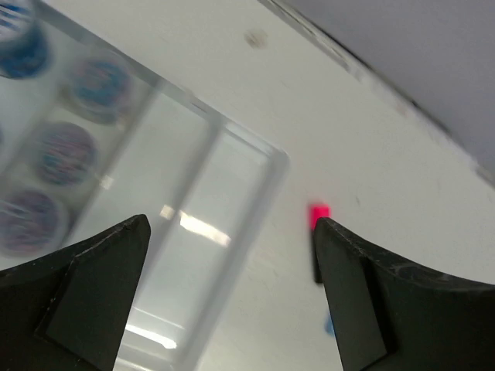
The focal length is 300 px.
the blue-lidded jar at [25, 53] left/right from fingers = left 17.9 centimetres
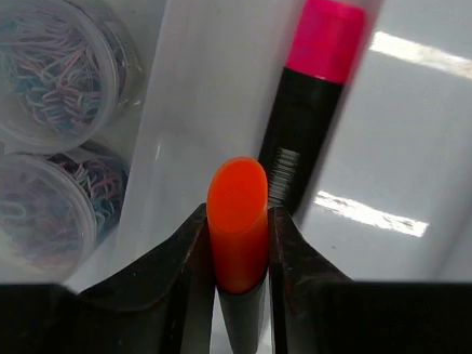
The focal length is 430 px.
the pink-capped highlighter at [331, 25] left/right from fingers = right 3.5 centimetres
